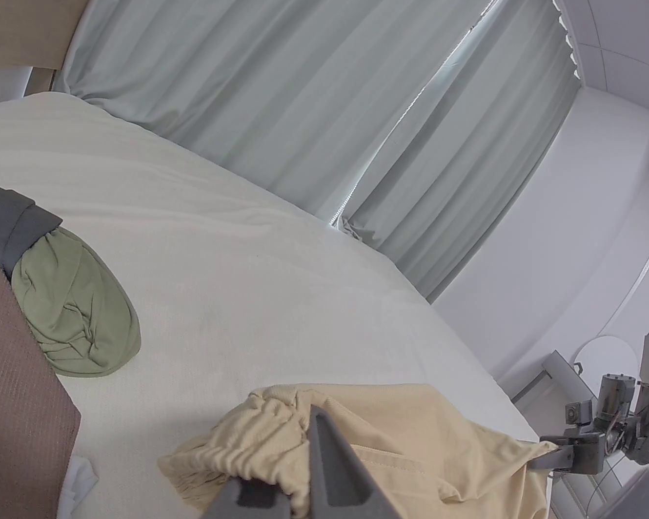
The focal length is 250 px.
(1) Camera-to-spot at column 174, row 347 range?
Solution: About 20.6 centimeters
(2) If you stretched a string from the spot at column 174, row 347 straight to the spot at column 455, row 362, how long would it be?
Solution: About 81.3 centimeters
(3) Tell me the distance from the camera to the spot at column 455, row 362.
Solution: About 73.5 centimeters
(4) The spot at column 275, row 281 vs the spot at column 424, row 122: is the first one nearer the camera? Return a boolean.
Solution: True
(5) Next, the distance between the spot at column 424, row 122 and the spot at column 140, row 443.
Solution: About 155.9 centimeters
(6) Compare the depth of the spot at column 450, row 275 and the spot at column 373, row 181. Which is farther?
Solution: The spot at column 450, row 275
